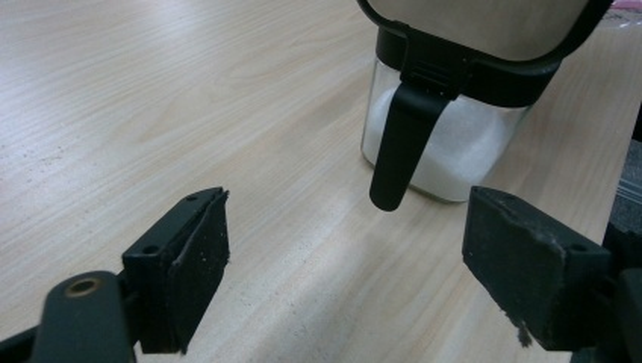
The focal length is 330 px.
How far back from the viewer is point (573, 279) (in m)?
0.063

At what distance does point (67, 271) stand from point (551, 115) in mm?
314

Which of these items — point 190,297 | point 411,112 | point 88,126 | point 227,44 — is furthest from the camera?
point 227,44

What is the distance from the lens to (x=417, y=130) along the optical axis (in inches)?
4.87

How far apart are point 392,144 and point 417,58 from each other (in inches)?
1.31

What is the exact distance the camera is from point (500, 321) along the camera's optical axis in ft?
0.462

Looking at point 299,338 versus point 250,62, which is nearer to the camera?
point 299,338

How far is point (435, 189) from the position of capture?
0.575 feet

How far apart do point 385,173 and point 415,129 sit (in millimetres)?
25

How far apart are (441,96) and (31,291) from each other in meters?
0.188

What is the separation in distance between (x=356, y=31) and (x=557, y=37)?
262 mm

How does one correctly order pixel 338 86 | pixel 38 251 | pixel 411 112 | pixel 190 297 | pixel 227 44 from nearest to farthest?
pixel 190 297, pixel 411 112, pixel 38 251, pixel 338 86, pixel 227 44

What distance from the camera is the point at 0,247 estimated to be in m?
0.153

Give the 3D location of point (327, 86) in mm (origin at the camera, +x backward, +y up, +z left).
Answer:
(-255, 74, -5)

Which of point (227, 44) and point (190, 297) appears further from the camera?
point (227, 44)

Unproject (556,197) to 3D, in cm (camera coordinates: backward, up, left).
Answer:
(-18.9, -0.9, -13.7)

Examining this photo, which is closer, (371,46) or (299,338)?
(299,338)

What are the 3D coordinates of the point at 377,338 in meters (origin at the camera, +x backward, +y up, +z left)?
(-0.135, -0.064, -0.023)

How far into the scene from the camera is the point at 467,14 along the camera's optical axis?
97 mm

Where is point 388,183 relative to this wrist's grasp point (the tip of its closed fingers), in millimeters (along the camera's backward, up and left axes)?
(-30, 7, -20)

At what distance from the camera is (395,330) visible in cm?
13.7

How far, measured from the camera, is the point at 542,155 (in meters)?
0.213

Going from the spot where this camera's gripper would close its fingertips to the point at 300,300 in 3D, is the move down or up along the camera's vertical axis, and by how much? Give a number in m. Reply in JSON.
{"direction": "down", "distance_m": 0.044}

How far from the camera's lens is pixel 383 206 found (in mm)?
152

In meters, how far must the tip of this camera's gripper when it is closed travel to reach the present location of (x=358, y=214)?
0.064

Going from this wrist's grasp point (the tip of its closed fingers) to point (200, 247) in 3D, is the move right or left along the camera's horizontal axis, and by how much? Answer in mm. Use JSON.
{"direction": "left", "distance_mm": 38}

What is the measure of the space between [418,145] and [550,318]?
0.244 ft
